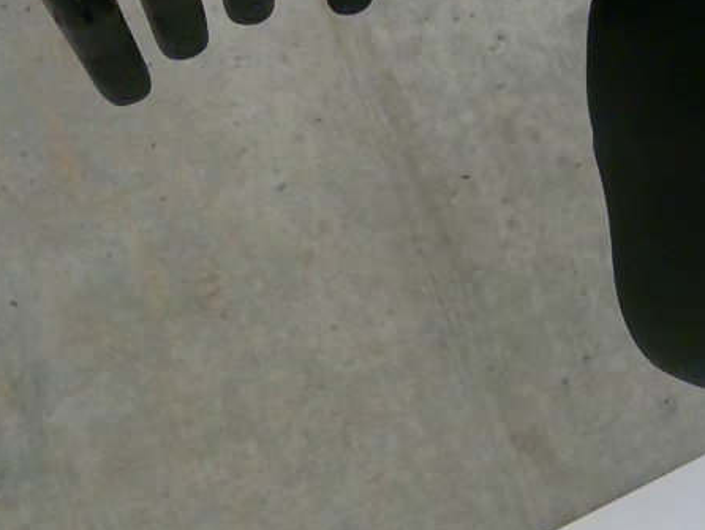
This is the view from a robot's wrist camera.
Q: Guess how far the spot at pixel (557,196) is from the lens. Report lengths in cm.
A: 75.7
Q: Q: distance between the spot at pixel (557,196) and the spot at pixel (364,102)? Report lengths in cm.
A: 26.4
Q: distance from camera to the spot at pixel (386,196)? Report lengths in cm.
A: 73.0
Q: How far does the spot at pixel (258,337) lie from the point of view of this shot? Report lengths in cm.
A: 70.0
